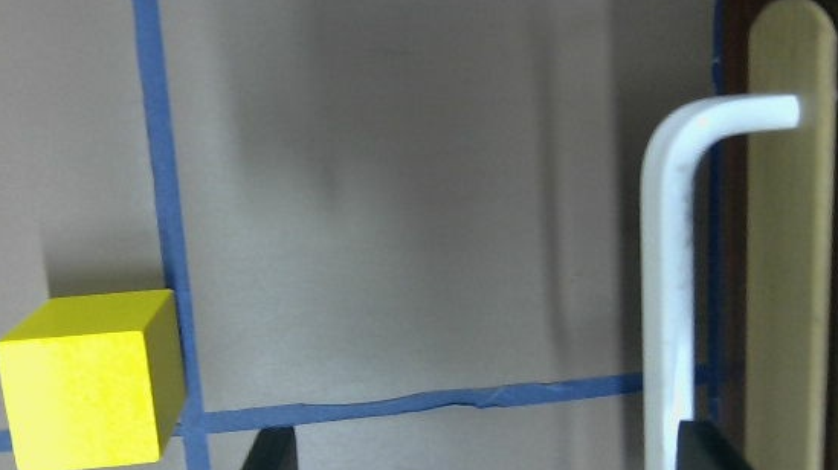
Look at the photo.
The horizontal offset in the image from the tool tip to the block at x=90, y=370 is 132 millimetres to the left.
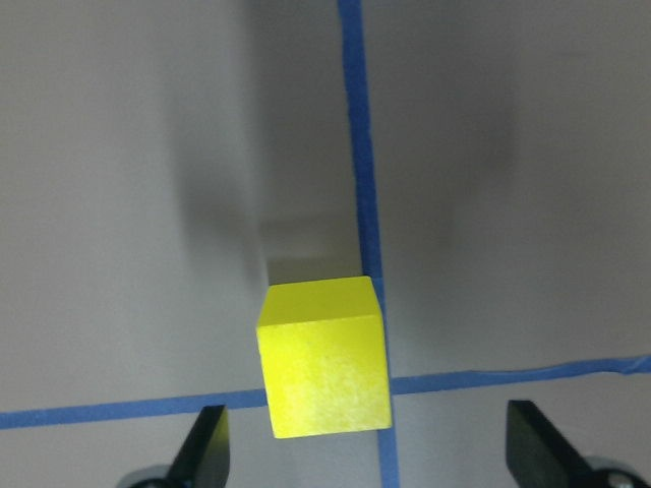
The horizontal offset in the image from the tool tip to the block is 16 millimetres to the left.
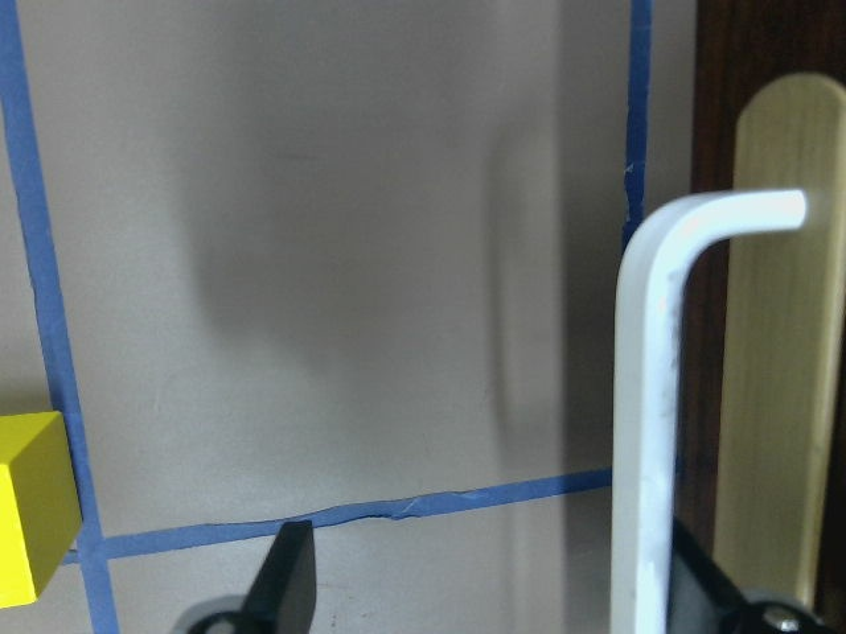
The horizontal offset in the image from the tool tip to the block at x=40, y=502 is 147 millimetres to the left.
